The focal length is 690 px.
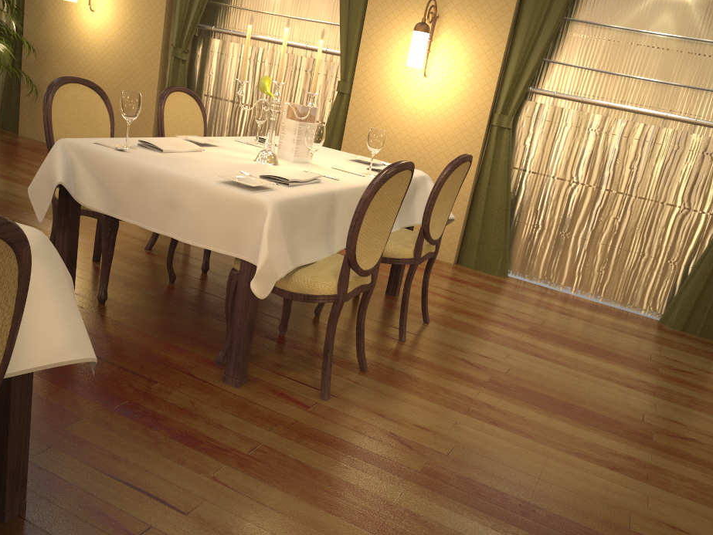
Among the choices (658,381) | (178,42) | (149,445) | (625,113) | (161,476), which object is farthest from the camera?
(178,42)

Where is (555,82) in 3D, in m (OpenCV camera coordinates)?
(1.39, -1.30, 4.82)

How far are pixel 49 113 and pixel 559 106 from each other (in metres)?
3.33

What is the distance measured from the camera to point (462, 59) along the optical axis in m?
4.83

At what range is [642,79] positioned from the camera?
4.54 meters

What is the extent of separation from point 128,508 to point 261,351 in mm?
1188

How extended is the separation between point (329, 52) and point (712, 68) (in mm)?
2727

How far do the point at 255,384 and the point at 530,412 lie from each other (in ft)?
3.85

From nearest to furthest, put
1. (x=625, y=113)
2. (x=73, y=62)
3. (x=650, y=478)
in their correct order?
(x=650, y=478), (x=625, y=113), (x=73, y=62)

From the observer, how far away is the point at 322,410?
8.49ft

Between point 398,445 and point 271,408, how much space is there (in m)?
0.49

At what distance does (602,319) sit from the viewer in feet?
14.7

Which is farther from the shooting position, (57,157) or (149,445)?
(57,157)

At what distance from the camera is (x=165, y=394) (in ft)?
8.15

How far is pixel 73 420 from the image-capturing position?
7.26 feet

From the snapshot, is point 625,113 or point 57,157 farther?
point 625,113

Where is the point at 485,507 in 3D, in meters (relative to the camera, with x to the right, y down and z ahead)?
(0.41, 0.77, 2.18)

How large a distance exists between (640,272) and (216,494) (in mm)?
3691

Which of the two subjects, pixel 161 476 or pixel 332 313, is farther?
pixel 332 313

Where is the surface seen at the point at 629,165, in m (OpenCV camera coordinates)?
(1.85, -0.69, 4.67)

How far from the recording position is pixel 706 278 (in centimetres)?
443

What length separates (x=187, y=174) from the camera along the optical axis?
2.55 m

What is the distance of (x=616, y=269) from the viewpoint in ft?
15.8
